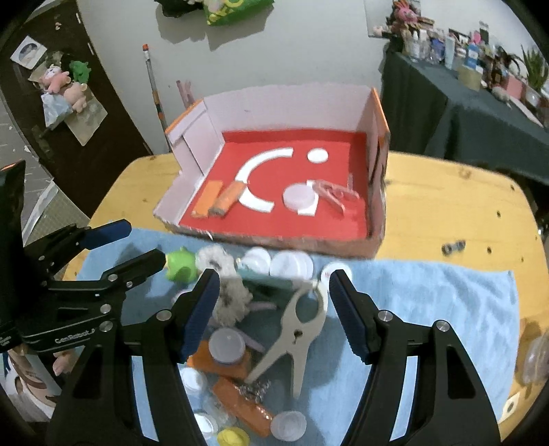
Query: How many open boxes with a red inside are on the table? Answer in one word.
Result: One
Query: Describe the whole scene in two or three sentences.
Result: An open box with a red inside sits on a table, holding a few small orange, white and pinkish items. In front of it is a pile of mixed small objects, many of them white or orange, on a light blue cloth. Black gripper parts reach in from the left and the bottom, and more clutter stands on a dark-covered surface at the back right.
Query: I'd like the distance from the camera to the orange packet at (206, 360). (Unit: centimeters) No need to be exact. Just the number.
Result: 16
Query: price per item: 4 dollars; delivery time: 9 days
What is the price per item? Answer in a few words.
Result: 4 dollars
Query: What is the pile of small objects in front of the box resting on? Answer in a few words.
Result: A light blue cloth
